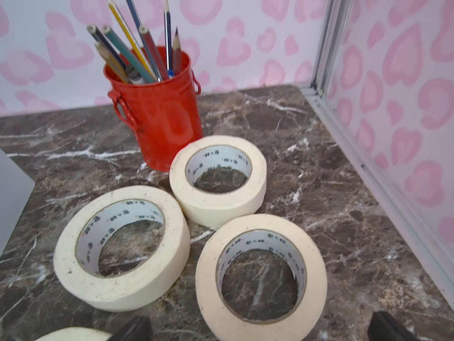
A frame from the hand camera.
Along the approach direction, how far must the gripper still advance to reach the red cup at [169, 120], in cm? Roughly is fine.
Close to 21 centimetres.
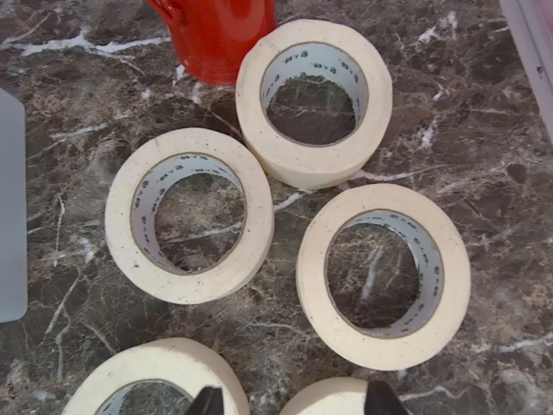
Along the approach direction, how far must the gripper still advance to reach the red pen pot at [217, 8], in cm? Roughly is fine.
Close to 17 centimetres.
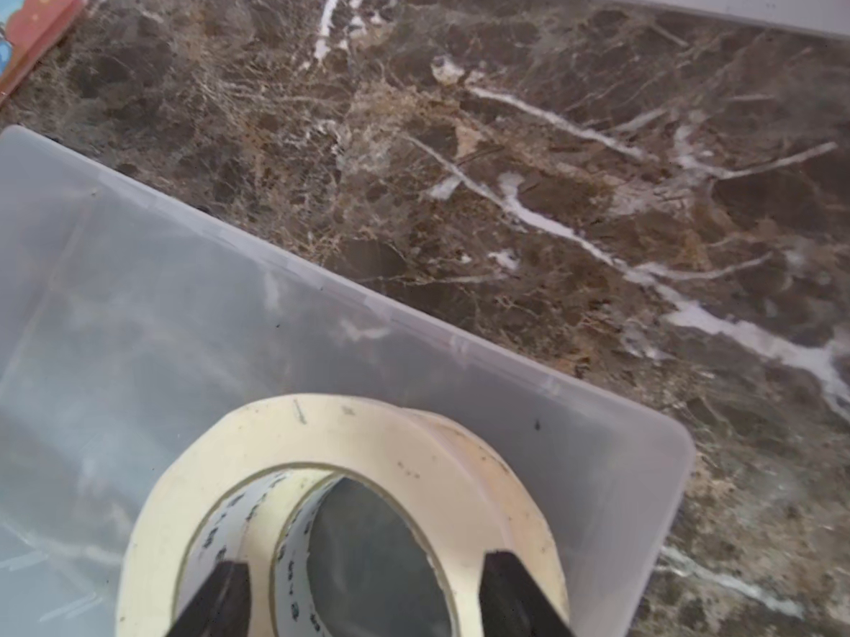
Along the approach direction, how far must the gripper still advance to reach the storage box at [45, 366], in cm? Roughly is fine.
Close to 15 centimetres.
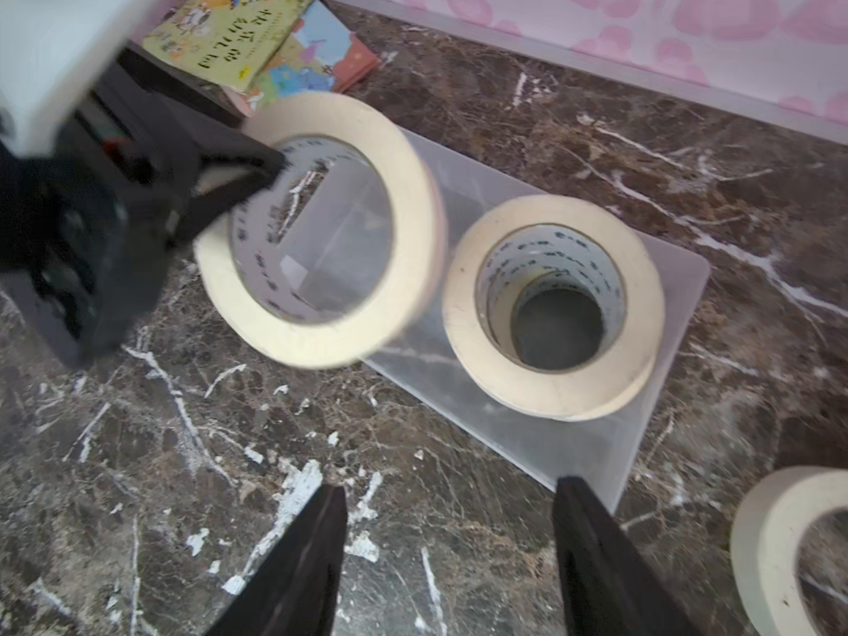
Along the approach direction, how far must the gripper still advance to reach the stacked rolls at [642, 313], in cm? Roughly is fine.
Close to 12 centimetres.
